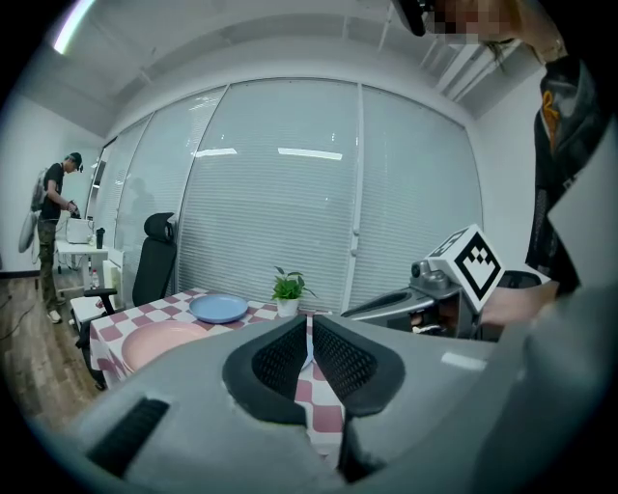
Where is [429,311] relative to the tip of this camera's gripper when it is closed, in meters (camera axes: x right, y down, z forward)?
(0.112, 0.013, 0.004)

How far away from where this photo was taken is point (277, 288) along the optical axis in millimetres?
648

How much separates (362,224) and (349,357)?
0.758 m

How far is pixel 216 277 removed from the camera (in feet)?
2.550

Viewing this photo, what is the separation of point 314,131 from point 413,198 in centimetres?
73.7

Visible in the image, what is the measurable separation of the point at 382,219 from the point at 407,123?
82.0 cm

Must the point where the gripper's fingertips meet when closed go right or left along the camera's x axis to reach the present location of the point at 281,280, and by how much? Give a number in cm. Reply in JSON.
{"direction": "left", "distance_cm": 13.5}

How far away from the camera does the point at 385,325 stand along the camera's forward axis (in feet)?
0.399

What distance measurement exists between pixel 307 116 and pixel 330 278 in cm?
103.7

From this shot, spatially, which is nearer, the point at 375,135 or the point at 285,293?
the point at 285,293

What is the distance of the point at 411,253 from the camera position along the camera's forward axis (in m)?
0.748

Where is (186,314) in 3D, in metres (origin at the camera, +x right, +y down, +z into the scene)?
(-0.491, 0.279, 0.450)

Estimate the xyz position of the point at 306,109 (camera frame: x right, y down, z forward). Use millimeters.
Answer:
(-19, -919, 776)

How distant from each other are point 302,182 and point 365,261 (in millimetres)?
554

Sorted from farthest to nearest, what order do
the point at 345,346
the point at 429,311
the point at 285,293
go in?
the point at 285,293, the point at 429,311, the point at 345,346

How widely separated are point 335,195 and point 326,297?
1.846ft

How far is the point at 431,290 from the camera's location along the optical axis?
12.5 cm

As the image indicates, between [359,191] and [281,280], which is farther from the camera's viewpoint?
[359,191]

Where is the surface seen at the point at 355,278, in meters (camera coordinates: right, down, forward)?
(0.248, 0.180, 0.748)

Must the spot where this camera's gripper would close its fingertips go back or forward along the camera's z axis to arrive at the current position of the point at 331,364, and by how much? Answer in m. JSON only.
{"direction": "back", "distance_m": 0.030}

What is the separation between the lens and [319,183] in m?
0.771

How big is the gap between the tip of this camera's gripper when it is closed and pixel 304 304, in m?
0.711

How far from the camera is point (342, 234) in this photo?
76.7 cm

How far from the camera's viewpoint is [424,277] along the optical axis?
14.6 cm

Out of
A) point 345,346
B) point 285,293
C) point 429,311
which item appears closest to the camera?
point 345,346

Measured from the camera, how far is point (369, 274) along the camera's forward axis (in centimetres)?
74.8

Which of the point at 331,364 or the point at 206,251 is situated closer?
the point at 331,364
